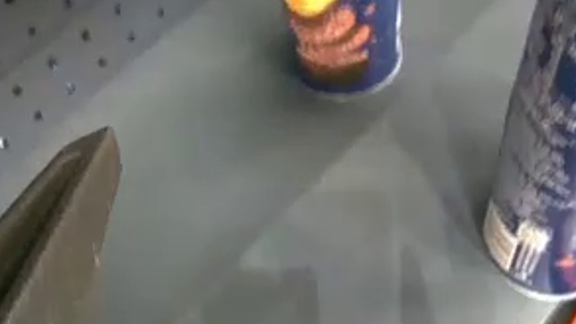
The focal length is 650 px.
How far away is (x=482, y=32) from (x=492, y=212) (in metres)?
0.141

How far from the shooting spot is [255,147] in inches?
14.68

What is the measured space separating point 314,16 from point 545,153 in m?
0.148

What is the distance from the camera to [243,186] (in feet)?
1.182

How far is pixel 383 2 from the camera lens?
1.077ft

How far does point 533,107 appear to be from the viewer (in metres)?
0.211

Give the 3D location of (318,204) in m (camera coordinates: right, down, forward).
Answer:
(0.016, 0.023, 0.346)

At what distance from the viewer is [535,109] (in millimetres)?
210

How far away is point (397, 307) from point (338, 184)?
0.249 ft

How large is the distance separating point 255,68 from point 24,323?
325 millimetres

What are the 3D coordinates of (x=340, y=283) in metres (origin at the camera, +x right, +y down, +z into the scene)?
(0.026, 0.061, 0.321)

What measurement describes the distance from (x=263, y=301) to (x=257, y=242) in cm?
3.3

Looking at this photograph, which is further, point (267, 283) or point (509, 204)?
point (267, 283)

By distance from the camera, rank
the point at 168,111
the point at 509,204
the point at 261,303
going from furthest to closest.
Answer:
the point at 168,111
the point at 261,303
the point at 509,204

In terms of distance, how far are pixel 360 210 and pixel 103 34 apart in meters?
0.194

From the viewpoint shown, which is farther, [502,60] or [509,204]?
[502,60]

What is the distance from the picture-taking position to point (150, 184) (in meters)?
0.372

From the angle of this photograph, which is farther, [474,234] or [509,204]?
[474,234]

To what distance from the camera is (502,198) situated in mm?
269

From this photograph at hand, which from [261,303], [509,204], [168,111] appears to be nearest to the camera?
[509,204]

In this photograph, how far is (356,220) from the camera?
0.338 m

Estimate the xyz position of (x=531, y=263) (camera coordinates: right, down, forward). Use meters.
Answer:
(0.108, 0.045, 0.279)

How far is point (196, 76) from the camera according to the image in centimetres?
40.9
